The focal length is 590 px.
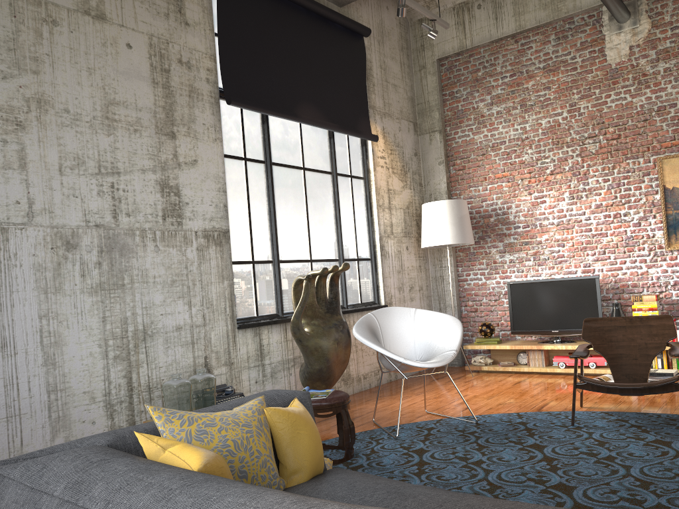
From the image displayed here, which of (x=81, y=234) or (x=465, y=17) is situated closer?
(x=81, y=234)

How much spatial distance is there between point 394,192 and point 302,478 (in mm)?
6099

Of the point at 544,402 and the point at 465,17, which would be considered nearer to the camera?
the point at 544,402

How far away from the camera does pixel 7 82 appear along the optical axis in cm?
402

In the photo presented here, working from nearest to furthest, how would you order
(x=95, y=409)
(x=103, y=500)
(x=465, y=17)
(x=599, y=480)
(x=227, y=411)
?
1. (x=103, y=500)
2. (x=227, y=411)
3. (x=599, y=480)
4. (x=95, y=409)
5. (x=465, y=17)

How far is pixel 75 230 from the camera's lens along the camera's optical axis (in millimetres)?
4323

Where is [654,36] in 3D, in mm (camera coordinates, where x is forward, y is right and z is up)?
(6726, 3608, 2717)

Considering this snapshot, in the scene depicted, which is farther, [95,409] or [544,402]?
[544,402]

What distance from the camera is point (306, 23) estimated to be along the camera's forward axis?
6595mm

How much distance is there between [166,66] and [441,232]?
12.6 ft

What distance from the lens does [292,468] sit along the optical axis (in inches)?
83.5

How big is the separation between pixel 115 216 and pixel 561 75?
5700 mm

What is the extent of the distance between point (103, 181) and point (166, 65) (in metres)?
1.26

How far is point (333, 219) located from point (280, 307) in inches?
56.3

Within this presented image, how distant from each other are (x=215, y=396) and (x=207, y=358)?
72cm

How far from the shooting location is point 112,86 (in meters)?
4.65

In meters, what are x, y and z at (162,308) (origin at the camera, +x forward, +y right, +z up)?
(4.86, -1.47, -0.29)

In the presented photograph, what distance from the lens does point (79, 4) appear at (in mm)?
4483

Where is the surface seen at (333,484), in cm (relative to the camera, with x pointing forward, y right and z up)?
(201, -2, -72)

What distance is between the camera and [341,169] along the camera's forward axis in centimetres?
715

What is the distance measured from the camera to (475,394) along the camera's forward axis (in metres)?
6.23

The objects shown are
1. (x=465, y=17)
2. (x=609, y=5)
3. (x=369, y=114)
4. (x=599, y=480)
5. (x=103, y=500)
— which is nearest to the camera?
(x=103, y=500)

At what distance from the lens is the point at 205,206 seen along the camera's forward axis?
531 centimetres
